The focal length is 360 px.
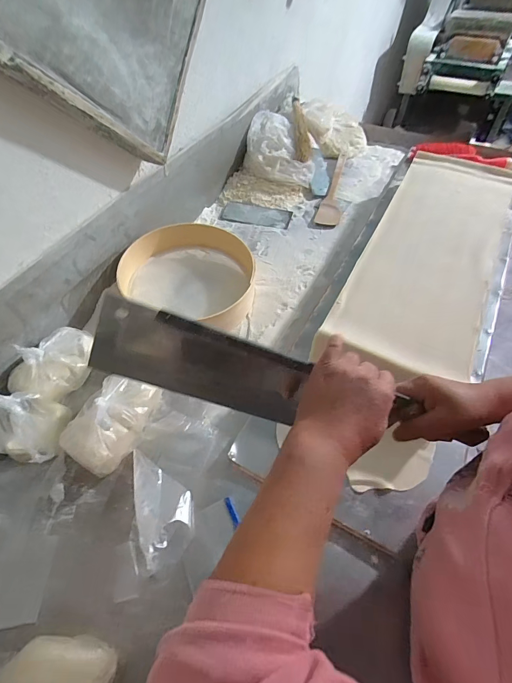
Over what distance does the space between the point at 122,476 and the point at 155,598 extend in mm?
192

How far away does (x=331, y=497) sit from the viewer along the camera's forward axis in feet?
0.90

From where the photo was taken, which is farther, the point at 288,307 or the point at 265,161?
the point at 265,161

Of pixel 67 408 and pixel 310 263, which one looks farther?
pixel 310 263

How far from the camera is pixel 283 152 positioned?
3.586 feet

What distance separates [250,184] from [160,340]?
2.984 feet

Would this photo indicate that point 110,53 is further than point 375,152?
No

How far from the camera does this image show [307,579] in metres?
0.24

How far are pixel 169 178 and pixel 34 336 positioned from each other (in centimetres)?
50.1

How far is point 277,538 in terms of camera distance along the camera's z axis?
0.808ft

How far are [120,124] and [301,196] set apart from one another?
623 millimetres

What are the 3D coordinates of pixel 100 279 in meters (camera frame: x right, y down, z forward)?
(-0.362, -0.144, 0.829)

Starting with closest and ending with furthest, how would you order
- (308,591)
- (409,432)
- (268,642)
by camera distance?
1. (268,642)
2. (308,591)
3. (409,432)

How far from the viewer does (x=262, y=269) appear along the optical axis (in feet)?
2.96

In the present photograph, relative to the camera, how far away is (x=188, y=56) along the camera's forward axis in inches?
28.48

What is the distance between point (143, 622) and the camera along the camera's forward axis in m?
0.49

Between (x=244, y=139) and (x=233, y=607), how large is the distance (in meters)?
1.21

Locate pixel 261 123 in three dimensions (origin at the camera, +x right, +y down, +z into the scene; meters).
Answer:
(0.016, -0.687, 1.122)

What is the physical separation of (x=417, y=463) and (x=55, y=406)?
2.082ft

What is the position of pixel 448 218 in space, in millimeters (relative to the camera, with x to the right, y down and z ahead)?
(463, -296, 858)

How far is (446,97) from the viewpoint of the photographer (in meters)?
2.12

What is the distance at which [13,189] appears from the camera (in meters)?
0.58

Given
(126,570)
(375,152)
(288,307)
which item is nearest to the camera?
(126,570)
